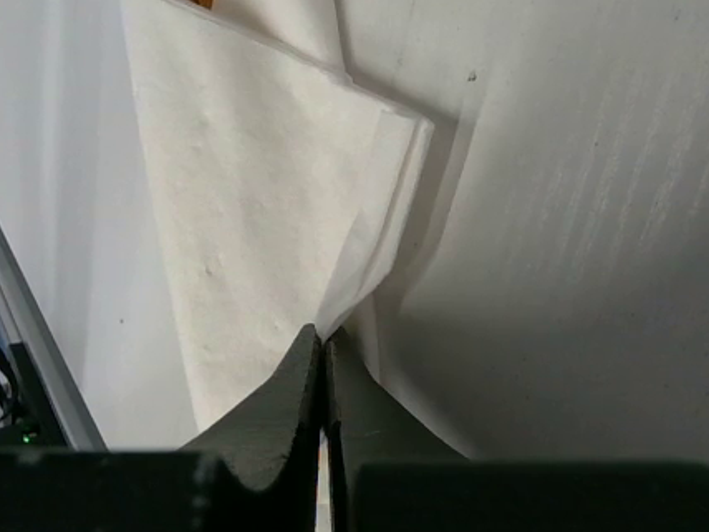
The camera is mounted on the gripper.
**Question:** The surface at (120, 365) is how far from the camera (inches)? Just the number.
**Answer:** 11.6

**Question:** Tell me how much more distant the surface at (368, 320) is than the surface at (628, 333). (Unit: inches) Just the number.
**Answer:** 1.8

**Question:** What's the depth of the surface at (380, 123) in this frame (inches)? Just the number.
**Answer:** 5.3

